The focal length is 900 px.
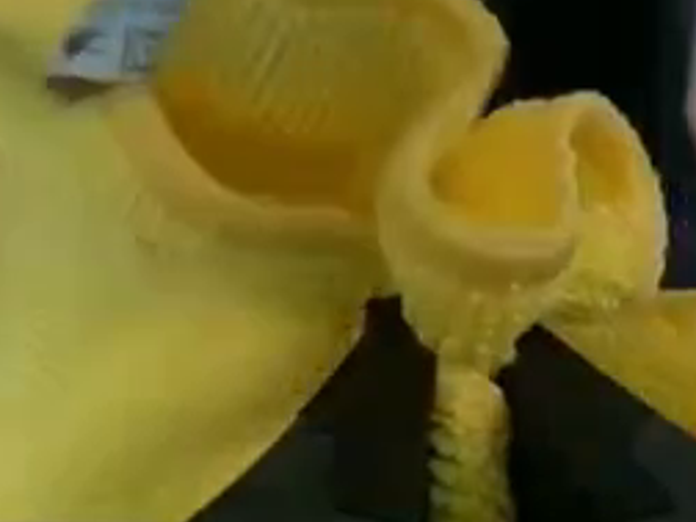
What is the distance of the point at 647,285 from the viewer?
0.340ft

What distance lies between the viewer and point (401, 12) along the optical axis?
0.106m

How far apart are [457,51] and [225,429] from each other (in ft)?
0.170

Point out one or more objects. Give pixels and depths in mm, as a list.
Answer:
- cloth (462, 283): 91 mm

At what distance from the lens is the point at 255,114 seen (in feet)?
0.373

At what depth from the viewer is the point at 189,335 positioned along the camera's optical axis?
0.109m

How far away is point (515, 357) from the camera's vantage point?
0.087 m

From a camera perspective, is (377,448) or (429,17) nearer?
(377,448)

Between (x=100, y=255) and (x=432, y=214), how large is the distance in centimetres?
4.6

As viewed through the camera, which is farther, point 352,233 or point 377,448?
point 352,233

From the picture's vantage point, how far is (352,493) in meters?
0.063

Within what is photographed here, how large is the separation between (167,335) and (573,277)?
0.048m

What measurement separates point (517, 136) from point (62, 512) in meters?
0.069

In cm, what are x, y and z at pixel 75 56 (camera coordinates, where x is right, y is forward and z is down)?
(-3.6, 11.7, -2.7)

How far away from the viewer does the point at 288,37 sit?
0.110m

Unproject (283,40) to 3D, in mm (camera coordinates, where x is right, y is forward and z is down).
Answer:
(-8, 110, -27)

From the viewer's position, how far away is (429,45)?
0.107 meters

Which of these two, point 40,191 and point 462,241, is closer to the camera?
point 462,241
